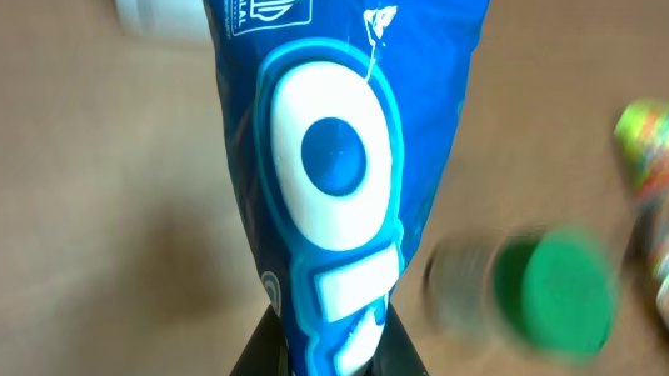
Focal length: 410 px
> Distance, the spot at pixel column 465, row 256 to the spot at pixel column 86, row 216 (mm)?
215 mm
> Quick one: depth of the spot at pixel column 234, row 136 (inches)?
2.7 in
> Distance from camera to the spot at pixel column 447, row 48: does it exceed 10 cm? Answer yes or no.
No
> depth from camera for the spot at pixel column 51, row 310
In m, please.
0.188 m
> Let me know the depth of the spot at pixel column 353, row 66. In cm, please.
6.2 cm
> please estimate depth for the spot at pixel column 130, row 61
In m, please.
0.221 m
